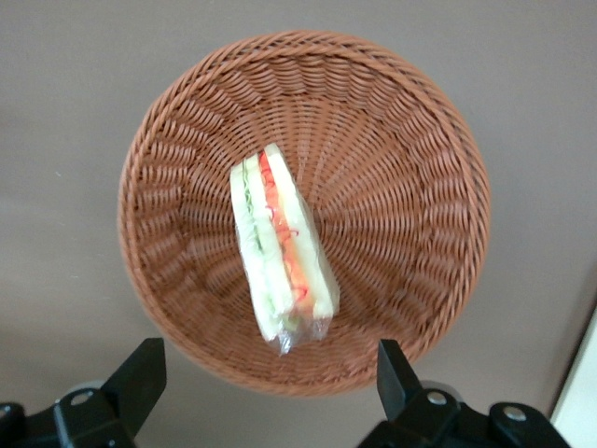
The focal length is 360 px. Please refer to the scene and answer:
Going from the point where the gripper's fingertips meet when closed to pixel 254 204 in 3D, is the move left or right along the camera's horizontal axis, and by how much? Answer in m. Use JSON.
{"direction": "left", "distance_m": 0.021}

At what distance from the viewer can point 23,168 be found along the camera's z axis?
0.338 meters

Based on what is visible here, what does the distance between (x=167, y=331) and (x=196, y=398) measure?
0.387 ft

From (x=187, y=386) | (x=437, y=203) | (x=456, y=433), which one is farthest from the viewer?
(x=187, y=386)

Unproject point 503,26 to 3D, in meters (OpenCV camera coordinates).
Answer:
(0.173, -0.173, 0.308)

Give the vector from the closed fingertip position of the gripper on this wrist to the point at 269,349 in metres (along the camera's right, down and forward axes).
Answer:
(-0.018, 0.059, 0.172)

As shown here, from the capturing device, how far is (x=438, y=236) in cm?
31.0

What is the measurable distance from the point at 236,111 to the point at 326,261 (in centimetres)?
15.1

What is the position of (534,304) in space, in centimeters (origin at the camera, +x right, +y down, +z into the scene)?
(23.0, 7.5, 35.4)

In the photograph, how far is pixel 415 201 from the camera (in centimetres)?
32.1

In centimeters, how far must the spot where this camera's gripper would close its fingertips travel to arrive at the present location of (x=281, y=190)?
12.2

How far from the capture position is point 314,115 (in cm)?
31.6

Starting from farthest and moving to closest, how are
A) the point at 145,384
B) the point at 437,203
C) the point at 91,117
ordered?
the point at 91,117
the point at 437,203
the point at 145,384

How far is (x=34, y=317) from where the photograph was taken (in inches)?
14.41

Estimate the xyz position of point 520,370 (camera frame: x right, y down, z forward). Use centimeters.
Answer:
(22.5, 14.4, 36.7)

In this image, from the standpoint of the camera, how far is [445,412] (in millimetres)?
98

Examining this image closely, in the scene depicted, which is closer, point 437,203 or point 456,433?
point 456,433

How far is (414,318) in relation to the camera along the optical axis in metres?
0.313

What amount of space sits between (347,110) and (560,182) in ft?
0.683

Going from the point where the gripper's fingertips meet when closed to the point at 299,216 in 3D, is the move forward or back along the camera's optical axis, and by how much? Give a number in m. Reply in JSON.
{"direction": "forward", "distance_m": 0.086}

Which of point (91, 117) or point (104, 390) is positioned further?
point (91, 117)

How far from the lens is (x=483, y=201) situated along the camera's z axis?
0.277 meters

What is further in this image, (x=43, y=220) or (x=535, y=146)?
(x=43, y=220)

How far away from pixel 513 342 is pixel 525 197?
14.6cm

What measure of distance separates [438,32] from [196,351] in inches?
13.58

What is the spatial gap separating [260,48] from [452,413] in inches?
10.27

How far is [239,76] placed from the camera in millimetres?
279
